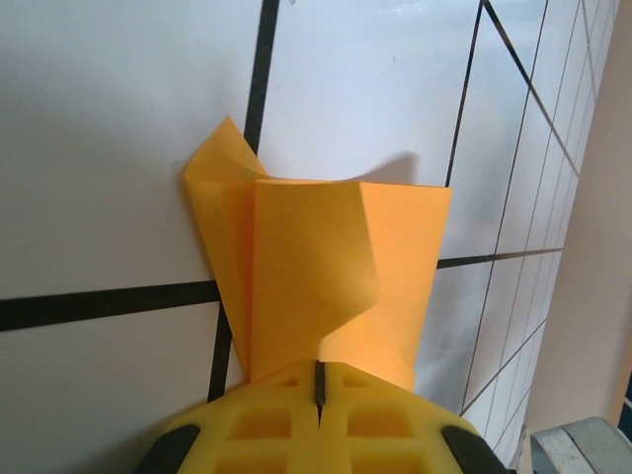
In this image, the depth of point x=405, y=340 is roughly 120 mm.
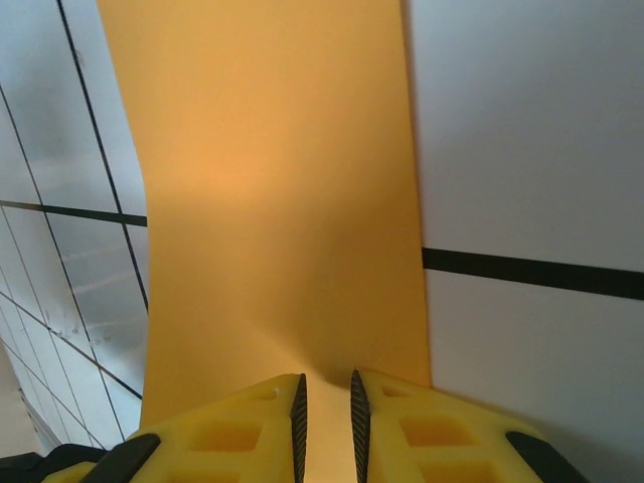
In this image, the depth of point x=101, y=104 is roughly 134 mm.
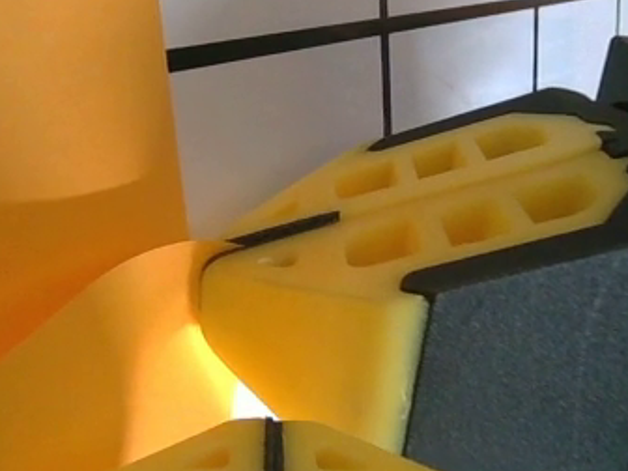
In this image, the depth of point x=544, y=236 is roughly 95 mm.
